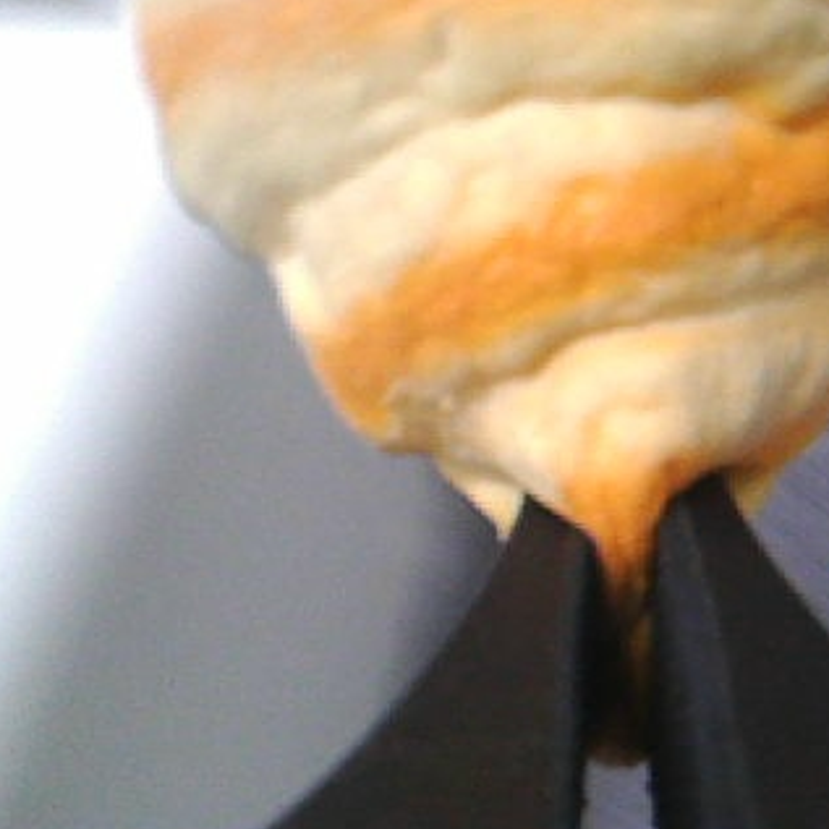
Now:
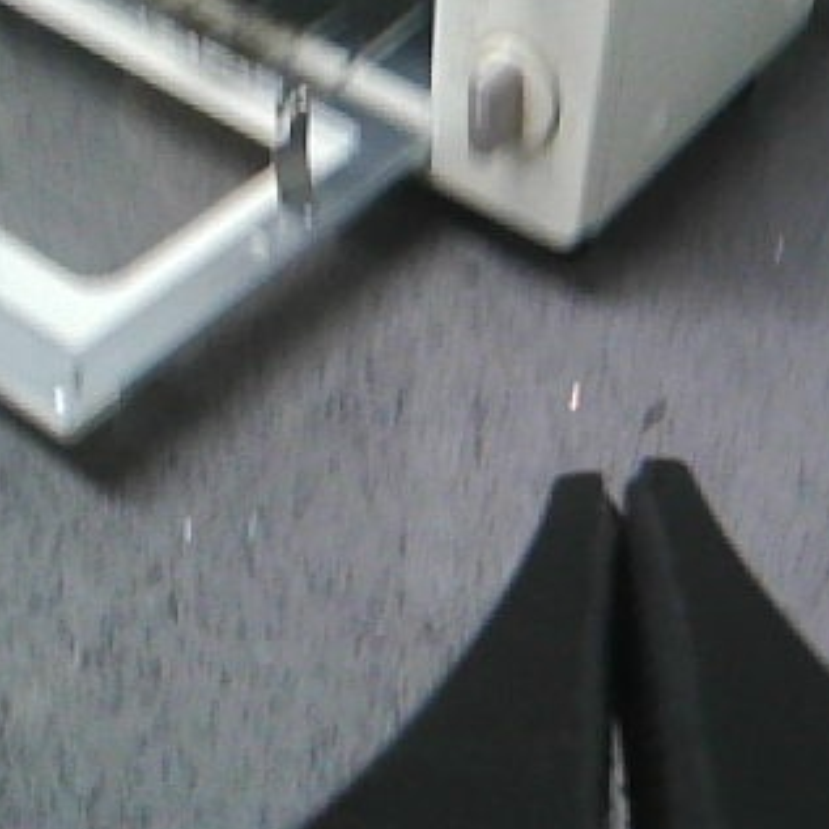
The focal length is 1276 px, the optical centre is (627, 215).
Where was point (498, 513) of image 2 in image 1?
out of view
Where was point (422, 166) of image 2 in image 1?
out of view
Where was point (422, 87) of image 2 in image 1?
out of view
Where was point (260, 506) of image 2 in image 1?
out of view
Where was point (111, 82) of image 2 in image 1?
out of view
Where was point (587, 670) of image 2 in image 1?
on the gripper
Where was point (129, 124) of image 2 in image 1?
out of view
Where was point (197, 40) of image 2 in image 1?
out of view
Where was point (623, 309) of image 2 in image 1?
out of view
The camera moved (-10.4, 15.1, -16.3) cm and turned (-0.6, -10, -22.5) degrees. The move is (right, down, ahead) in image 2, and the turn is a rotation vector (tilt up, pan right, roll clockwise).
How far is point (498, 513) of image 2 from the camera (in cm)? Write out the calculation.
In image 1: out of view, so can't triangulate
Depth: about 39.4 cm
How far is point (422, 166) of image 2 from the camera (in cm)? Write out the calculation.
In image 1: out of view, so can't triangulate
Depth: about 47.1 cm
